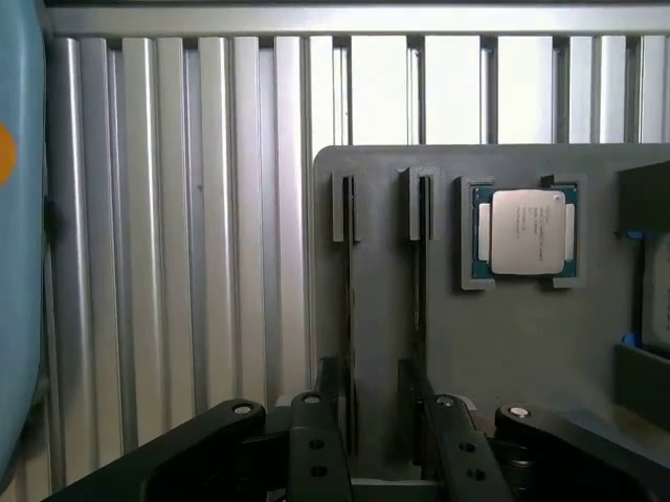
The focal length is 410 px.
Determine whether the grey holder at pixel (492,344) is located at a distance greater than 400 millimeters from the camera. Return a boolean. False
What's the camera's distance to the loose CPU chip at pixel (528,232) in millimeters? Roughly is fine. 203
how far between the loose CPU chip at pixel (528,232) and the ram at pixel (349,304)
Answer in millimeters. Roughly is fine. 97
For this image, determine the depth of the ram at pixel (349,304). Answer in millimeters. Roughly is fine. 216
